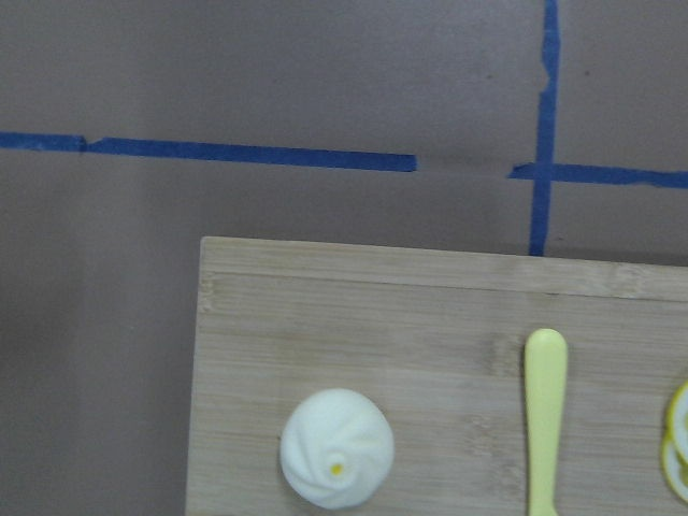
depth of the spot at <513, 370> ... 0.266 meters
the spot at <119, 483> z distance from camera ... 0.293 meters
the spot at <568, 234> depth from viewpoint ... 0.281 meters
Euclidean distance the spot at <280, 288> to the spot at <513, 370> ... 0.133 meters
